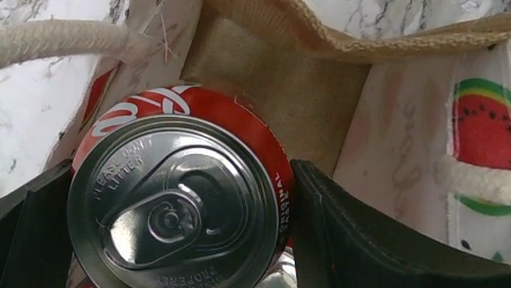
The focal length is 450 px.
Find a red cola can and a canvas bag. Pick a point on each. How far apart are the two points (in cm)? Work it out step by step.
Red cola can: at (183, 183), depth ≈ 11.3 cm
Canvas bag: at (208, 19), depth ≈ 29.4 cm
Offset in the image plane ≈ 7.9 cm
Depth offset = 29.4 - 11.3 = 18.1 cm
Distance = √(offset in the image plane² + depth offset²) = √(7.9² + 18.1²) = 19.7 cm
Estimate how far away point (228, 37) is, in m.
0.29
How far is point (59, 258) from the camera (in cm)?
11.7
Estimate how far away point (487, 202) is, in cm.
14.7
